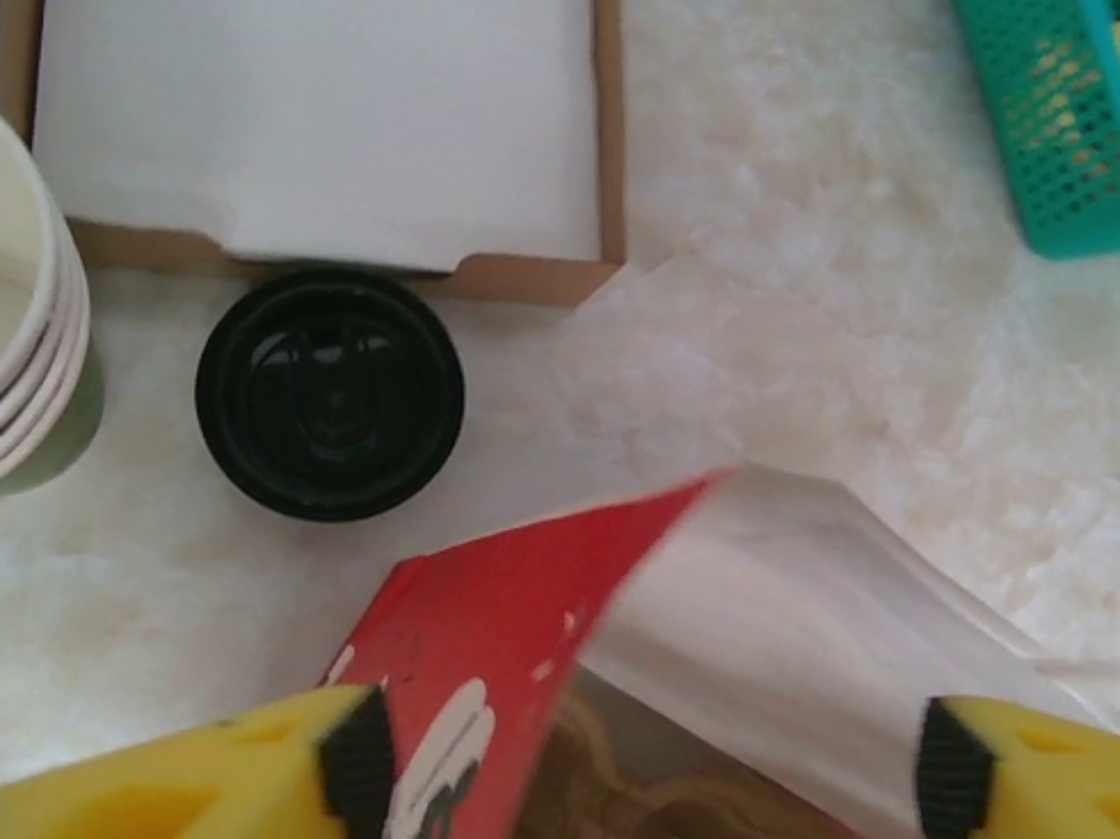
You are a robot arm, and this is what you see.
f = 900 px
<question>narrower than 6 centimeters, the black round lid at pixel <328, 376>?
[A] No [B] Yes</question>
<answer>A</answer>
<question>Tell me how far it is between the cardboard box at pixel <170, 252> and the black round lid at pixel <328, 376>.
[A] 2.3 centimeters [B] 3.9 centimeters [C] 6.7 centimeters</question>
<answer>C</answer>
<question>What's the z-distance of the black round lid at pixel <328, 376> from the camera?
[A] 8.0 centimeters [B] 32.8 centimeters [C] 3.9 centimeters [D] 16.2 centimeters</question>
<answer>B</answer>
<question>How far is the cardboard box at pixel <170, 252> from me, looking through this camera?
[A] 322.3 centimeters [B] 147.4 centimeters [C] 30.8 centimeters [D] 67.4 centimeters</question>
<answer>C</answer>
